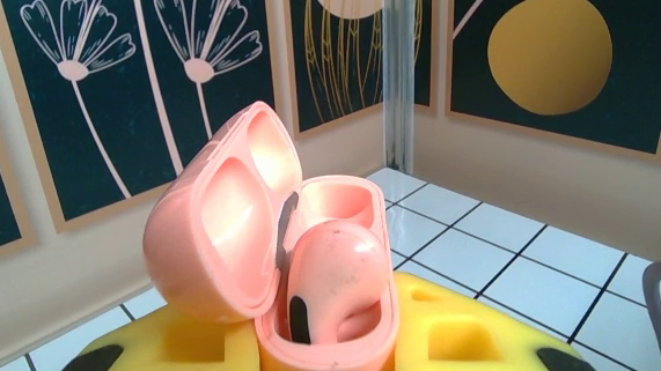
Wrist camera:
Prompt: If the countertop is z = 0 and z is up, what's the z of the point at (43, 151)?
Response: 199 mm

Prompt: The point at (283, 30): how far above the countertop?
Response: 277 mm

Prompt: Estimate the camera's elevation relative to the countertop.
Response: 373 mm

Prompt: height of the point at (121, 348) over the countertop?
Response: 324 mm

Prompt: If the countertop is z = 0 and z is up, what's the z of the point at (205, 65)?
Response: 252 mm

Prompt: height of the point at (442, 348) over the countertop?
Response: 315 mm

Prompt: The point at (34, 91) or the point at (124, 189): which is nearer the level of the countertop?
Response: the point at (124, 189)

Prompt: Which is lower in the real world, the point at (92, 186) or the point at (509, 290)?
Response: the point at (509, 290)

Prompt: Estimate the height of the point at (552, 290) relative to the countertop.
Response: 0 mm

